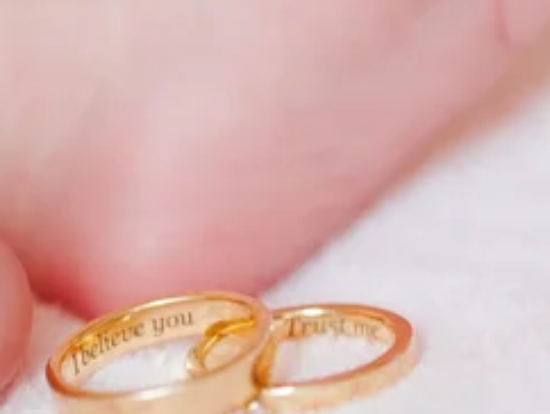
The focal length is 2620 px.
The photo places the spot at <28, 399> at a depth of 25 cm.
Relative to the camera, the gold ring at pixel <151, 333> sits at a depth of 26 cm.
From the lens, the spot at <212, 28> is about 26 cm away.
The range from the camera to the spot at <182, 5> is 27 cm.
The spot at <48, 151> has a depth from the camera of 27 cm.
